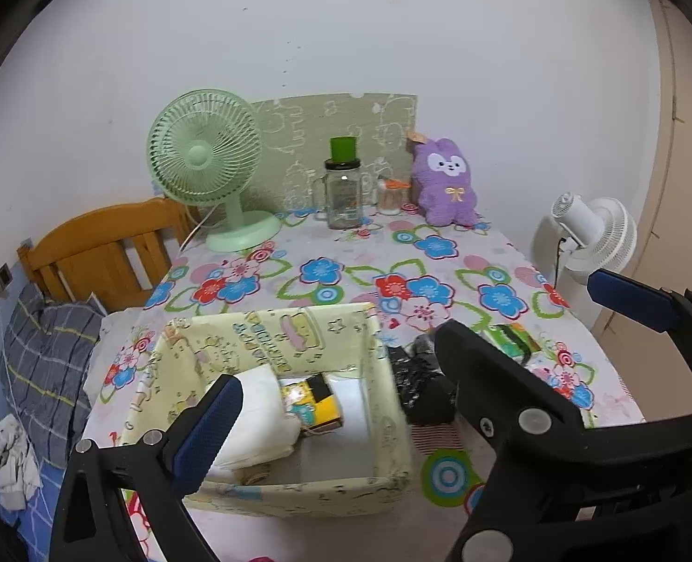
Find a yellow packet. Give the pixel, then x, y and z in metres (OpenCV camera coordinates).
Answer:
(315,403), at (-0.027, 0.105, 0.229)

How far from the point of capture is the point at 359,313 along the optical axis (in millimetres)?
240

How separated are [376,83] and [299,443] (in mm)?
684

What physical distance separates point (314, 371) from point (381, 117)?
1.897 feet

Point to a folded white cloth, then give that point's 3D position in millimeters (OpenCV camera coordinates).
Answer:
(259,417), at (-69, 105, 198)

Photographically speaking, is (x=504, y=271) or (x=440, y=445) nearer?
(x=440, y=445)

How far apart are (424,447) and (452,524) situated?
80mm

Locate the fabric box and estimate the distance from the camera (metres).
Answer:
(287, 487), 0.120 metres

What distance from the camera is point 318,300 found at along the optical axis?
40.3cm

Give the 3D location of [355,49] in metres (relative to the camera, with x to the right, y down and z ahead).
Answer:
(0.013, -0.520, 0.485)

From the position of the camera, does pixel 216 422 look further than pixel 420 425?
No

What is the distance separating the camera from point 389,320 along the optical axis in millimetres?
362

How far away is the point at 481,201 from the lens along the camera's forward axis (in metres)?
0.717

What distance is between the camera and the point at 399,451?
136 millimetres

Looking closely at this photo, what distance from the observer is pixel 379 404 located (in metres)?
0.179

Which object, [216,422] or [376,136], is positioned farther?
[376,136]

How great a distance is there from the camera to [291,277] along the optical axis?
455mm

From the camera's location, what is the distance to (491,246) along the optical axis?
51.3 centimetres

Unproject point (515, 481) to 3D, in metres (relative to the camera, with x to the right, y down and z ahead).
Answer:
(0.030, 0.035, 0.035)
